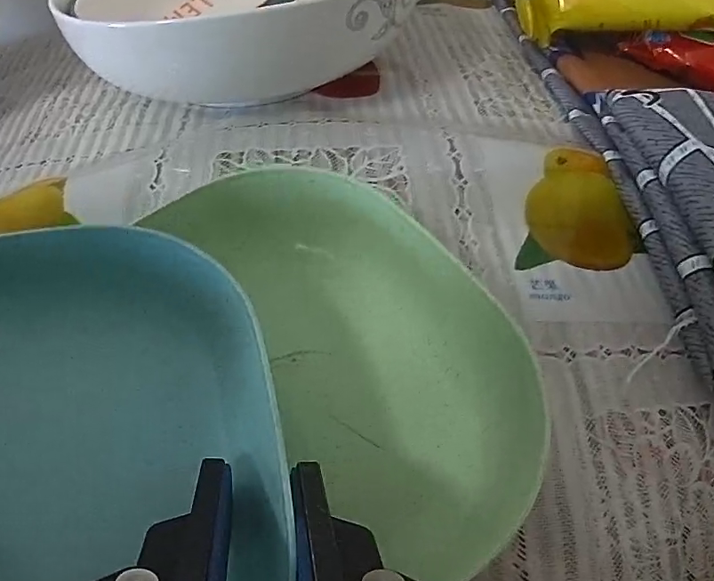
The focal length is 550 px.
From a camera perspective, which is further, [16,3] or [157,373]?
[16,3]

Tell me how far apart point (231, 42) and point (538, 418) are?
17.3 cm

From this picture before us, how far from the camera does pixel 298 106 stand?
258 mm

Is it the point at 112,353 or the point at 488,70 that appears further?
the point at 488,70

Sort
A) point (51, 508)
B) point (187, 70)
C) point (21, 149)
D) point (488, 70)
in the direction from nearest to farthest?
point (51, 508) < point (187, 70) < point (21, 149) < point (488, 70)

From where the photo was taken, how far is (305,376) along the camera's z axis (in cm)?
17.0

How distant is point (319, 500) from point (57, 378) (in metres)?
0.09

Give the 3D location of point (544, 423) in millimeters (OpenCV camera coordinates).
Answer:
(48, 32, 130)

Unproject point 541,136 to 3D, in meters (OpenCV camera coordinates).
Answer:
(0.093, -0.076, 0.255)

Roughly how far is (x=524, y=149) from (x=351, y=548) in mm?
200

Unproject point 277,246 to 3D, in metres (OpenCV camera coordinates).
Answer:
(-0.027, -0.016, 0.190)

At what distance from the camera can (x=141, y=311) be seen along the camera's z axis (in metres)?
0.14

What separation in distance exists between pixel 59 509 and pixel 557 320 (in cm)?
17.0

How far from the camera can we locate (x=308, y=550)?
0.278 feet

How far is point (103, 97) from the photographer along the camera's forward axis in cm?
27.3

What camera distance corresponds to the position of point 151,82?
0.22 m

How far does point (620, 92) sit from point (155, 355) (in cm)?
21.6

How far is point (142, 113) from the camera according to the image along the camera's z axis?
260mm

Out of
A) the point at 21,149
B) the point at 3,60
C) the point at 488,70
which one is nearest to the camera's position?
the point at 21,149

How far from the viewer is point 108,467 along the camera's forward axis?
0.12m

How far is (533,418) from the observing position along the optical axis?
136 mm

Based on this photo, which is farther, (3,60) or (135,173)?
(3,60)

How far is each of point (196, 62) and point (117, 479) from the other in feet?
0.54
